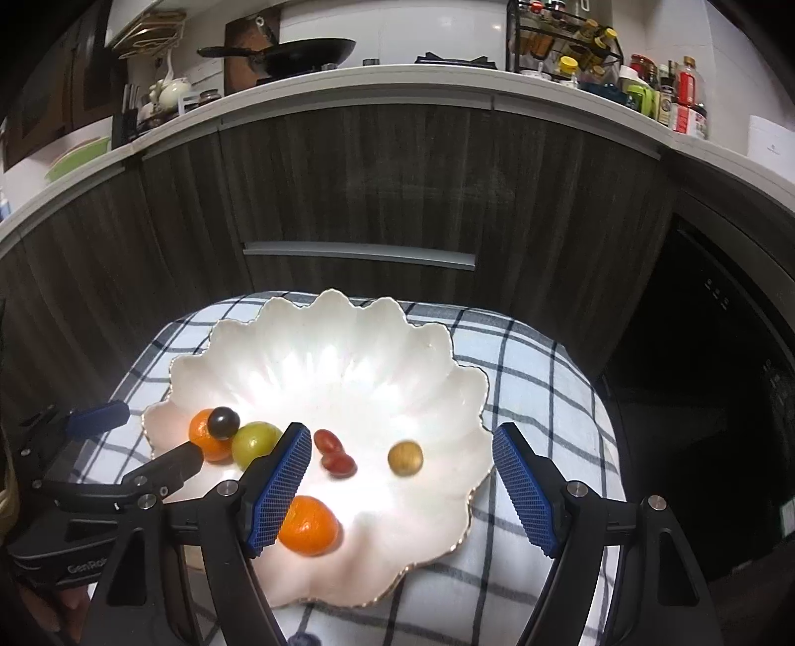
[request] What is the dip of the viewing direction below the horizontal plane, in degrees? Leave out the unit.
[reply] 39
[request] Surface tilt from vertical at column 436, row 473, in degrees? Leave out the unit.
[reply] 45
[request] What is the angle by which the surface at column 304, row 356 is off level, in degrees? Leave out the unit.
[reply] 45
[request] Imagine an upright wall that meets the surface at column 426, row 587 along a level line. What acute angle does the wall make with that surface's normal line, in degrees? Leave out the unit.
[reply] 0
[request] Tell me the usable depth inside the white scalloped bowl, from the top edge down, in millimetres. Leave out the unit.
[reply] 62
